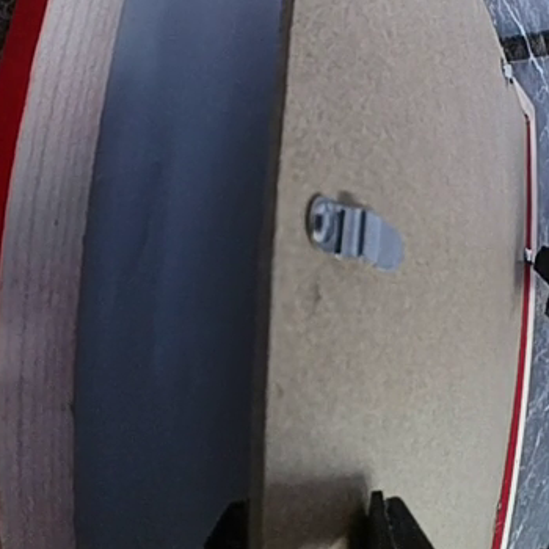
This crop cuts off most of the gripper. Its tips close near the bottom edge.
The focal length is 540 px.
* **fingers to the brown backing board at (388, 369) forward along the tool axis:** 2.4 cm.
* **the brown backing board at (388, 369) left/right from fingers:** Right: 1.5 cm.
